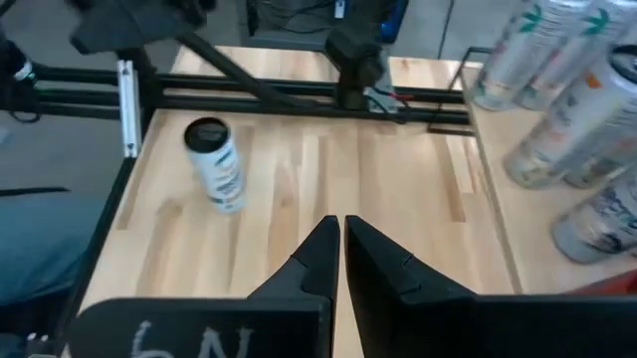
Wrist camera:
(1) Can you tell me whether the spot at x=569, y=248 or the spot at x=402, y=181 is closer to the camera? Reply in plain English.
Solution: Between the spot at x=402, y=181 and the spot at x=569, y=248, the nearer to the camera turns out to be the spot at x=569, y=248.
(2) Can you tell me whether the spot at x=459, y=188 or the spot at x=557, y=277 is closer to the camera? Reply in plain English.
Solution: Between the spot at x=557, y=277 and the spot at x=459, y=188, the nearer to the camera turns out to be the spot at x=557, y=277.
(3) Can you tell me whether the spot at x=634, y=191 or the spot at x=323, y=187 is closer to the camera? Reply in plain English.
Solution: Between the spot at x=323, y=187 and the spot at x=634, y=191, the nearer to the camera turns out to be the spot at x=634, y=191.
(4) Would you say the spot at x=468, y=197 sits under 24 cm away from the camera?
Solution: no
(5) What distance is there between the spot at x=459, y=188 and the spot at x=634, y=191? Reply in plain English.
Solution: From the spot at x=459, y=188 to the spot at x=634, y=191 it is 28.8 cm.
